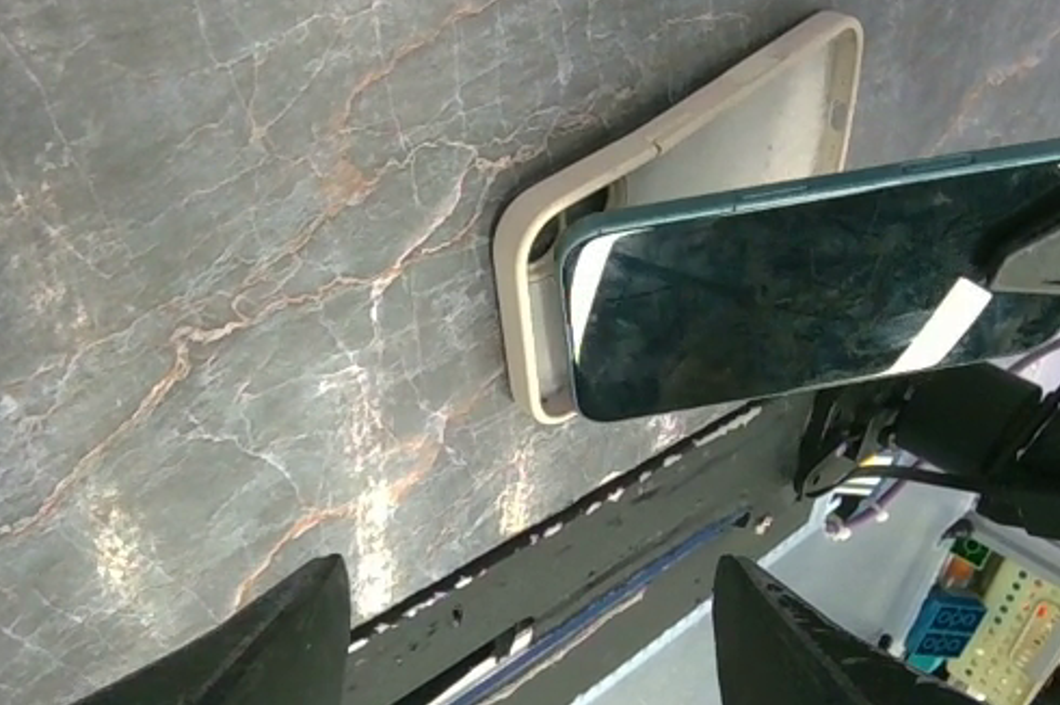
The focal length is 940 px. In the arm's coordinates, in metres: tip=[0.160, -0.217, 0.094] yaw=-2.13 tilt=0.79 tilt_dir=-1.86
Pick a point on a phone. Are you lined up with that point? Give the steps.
Phone: at (747, 293)
Where the gripper would land if it went straight down: (240, 355)
Offset right in the image ≈ 0.118 m
Offset up in the image ≈ -0.013 m (measured in the arm's xy plane; from this camera angle, the point appears above the landing spot)
Image right, in the arm's axes = (cos(yaw), sin(yaw)) = (cos(-2.13), sin(-2.13)) = (-0.531, -0.848)
Image up, in the arm's axes = (-sin(yaw), cos(yaw)) = (0.848, -0.531)
Move = offset right × image right + offset up × image up = 0.118 × (-0.531, -0.848) + (-0.013) × (0.848, -0.531) = (-0.074, -0.093) m
Goal = tip + move = (0.160, -0.217) + (-0.074, -0.093) = (0.086, -0.310) m
Length of the move = √((-0.074)² + (-0.093)²) = 0.119 m
Lined up (within 0.02 m)? 0.119 ≥ 0.02, so no
